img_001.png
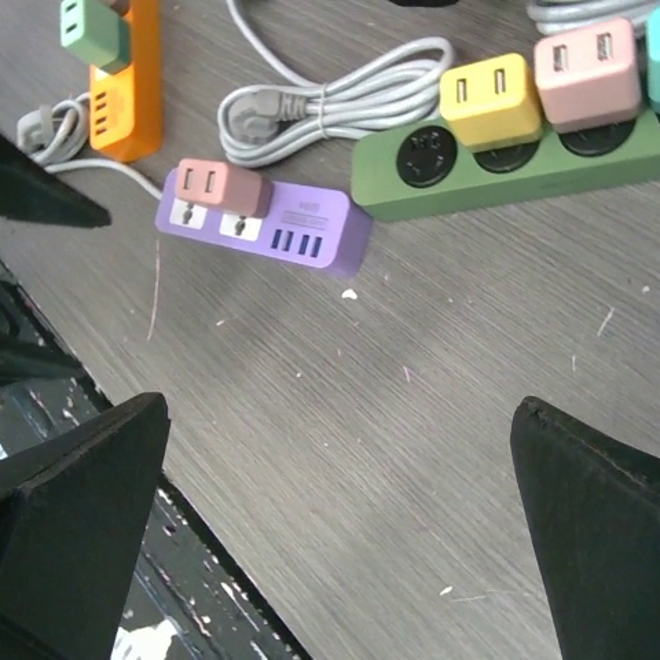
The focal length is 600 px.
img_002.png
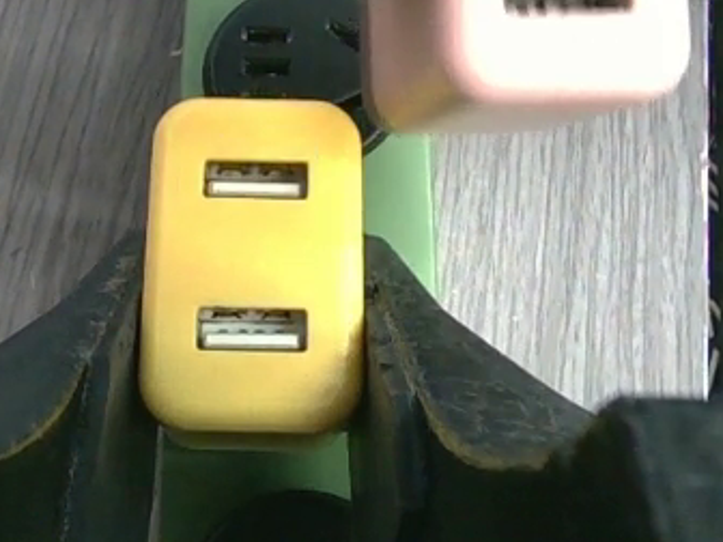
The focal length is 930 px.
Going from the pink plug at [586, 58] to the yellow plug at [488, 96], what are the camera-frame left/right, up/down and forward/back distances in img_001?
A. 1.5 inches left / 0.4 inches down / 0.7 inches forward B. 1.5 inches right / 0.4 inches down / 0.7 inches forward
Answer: A. 1.5 inches left / 0.4 inches down / 0.7 inches forward
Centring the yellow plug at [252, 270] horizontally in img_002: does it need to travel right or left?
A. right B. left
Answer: A. right
